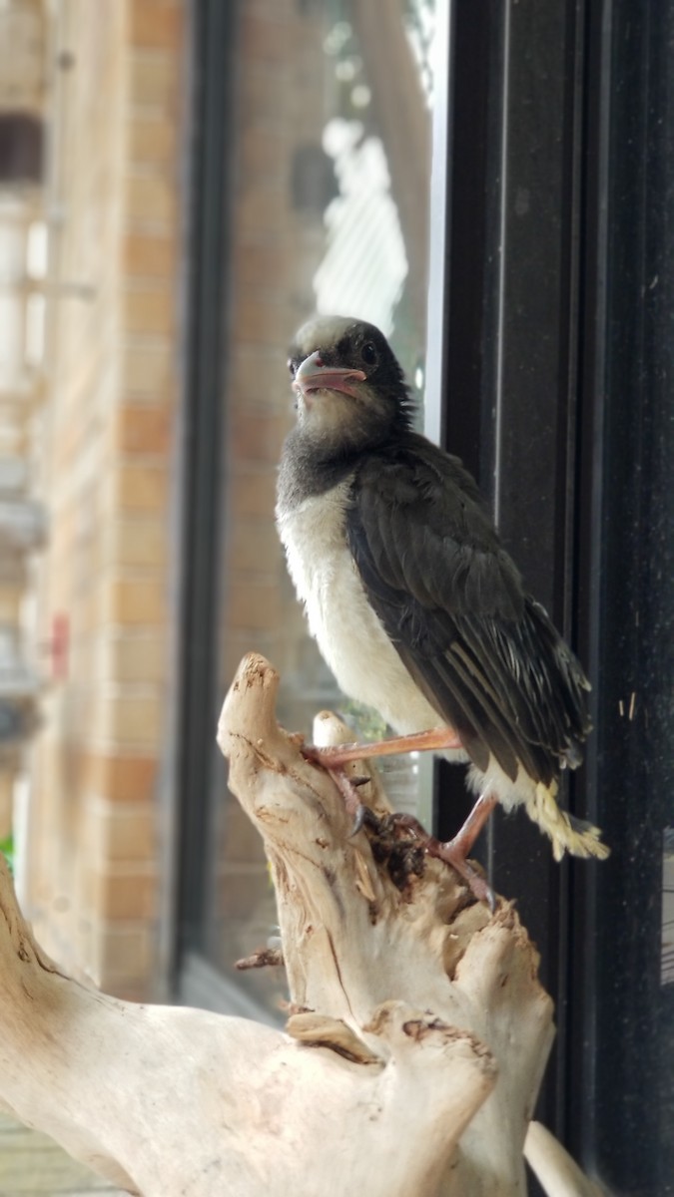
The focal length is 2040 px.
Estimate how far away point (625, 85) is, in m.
0.656
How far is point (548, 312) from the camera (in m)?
0.667
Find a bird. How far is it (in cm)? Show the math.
Position in the image: (419, 593)
Opposite edges: (300, 329), (554, 856)
Apparent size = sqrt((554 - 300)**2 + (856 - 329)**2) = 585 px
True size ~ 17.0 cm
Distance = focal length * true size / apparent size = 2040 * 17.0 / 585 = 59.3 cm
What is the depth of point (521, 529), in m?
0.665
